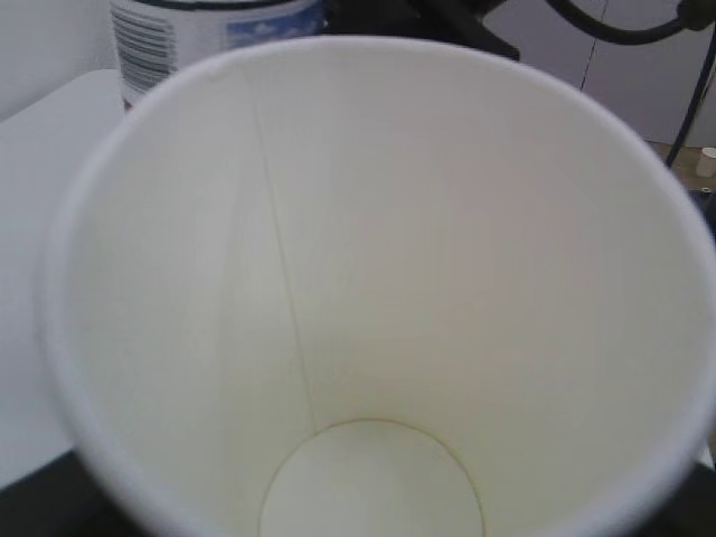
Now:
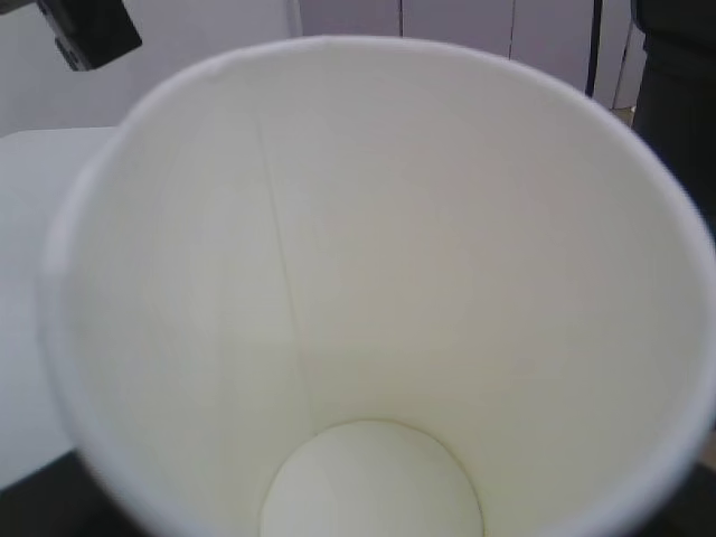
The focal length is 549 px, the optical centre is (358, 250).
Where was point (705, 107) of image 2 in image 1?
out of view
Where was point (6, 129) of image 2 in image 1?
[90, 65]
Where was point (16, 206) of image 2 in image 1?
[93, 141]
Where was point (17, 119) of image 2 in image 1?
[102, 57]
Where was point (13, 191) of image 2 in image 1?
[92, 127]
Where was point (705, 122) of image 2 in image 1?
out of view
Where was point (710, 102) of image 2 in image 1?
out of view
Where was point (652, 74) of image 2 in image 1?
out of view
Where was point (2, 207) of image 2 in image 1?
[80, 140]
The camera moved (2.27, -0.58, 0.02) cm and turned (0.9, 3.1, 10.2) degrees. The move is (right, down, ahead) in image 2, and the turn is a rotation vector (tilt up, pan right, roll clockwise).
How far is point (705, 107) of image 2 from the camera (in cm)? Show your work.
Same point in image 1: out of view, so can't triangulate
Estimated depth ≈ 30.7 cm
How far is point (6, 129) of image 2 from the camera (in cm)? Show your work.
Same point in image 1: (90, 65)
Lens distortion: small
Without the rotation = (90, 65) rotated by (-0.9, -3.1, -10.2) degrees = (25, 123)
Disparity in x = 25 − 6 = 19 px
Pixels from centre = 25 − 358 = -333 px
Depth = (focal length × move right − pixels from centre × move ahead) ÷ disparity = (549 × 2.27 − (-333) × 0.02) ÷ 19 = (1246.23 − (-6.66)) ÷ 19 = 1252.89 ÷ 19 = 65.9 cm
